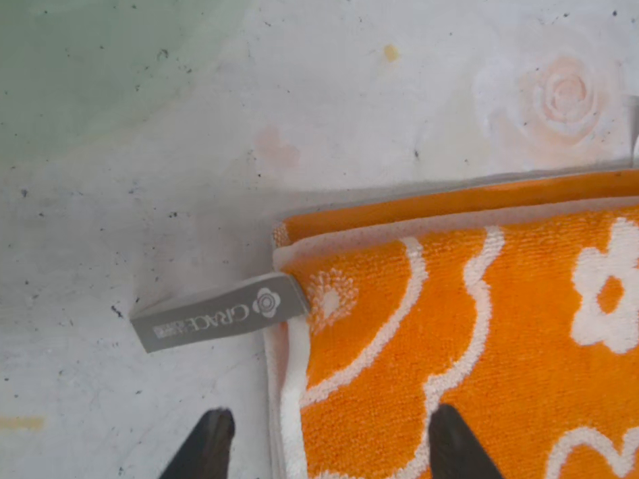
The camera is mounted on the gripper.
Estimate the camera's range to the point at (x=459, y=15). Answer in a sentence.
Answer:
Relative to the camera, the point at (x=459, y=15) sits at a depth of 18.0 centimeters.
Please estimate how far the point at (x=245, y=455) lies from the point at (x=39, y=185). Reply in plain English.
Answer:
Straight-line distance, the point at (x=245, y=455) to the point at (x=39, y=185): 10.8 centimeters.
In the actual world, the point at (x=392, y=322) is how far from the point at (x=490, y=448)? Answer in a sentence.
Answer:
The distance from the point at (x=392, y=322) to the point at (x=490, y=448) is 6.0 centimeters.
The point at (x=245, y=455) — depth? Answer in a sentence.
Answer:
The image puts the point at (x=245, y=455) at a depth of 16.9 centimeters.
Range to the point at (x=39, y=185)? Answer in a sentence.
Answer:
The point at (x=39, y=185) is at a depth of 14.4 centimeters.
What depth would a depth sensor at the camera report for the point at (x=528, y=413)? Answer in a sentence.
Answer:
From where the picture was taken, the point at (x=528, y=413) is about 17.8 centimeters away.
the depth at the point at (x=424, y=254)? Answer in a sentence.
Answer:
Looking through the camera, the point at (x=424, y=254) is about 15.3 centimeters away.
